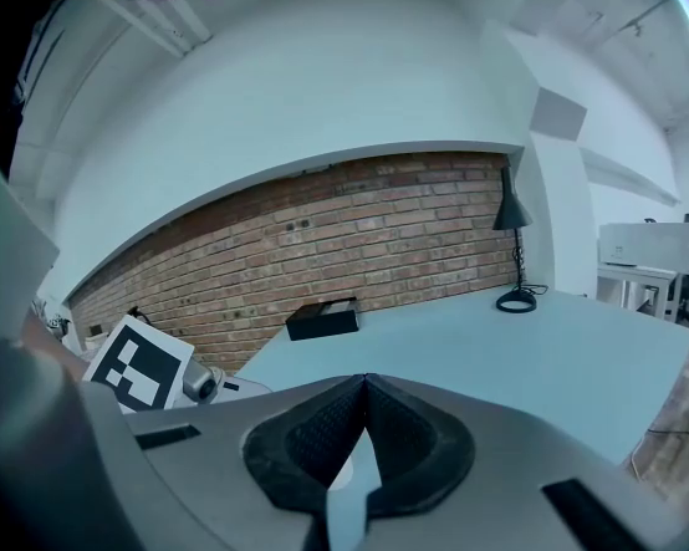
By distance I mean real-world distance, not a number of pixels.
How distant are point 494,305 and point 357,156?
2.610 ft

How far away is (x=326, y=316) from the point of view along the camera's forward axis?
64.2 centimetres

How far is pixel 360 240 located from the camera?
80.9 cm

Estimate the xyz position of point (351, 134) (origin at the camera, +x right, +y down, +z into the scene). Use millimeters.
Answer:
(16, -545, 636)

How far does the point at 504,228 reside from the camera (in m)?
0.476

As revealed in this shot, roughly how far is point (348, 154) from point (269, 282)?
0.662 meters

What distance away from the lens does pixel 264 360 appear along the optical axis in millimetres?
555

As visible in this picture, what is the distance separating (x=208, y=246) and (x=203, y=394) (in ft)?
3.318

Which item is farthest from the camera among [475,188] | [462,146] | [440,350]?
[475,188]

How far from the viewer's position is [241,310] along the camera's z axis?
0.905 m

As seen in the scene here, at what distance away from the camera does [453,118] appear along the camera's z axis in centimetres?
58.0

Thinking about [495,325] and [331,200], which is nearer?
[495,325]

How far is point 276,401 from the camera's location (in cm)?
6.7

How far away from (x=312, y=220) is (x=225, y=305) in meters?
0.634

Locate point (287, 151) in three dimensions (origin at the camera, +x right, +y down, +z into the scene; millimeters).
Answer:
(-232, -493, 668)

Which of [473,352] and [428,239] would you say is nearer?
[473,352]

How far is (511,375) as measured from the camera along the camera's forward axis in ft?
0.825

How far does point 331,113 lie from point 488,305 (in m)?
0.977

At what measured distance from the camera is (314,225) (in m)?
0.822

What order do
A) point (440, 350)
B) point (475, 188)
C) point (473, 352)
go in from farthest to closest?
1. point (475, 188)
2. point (440, 350)
3. point (473, 352)

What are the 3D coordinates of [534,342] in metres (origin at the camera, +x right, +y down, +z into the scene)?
(0.450, 0.159, 0.304)

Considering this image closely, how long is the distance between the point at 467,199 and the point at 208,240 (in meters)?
1.301

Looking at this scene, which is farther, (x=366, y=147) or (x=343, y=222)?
(x=343, y=222)
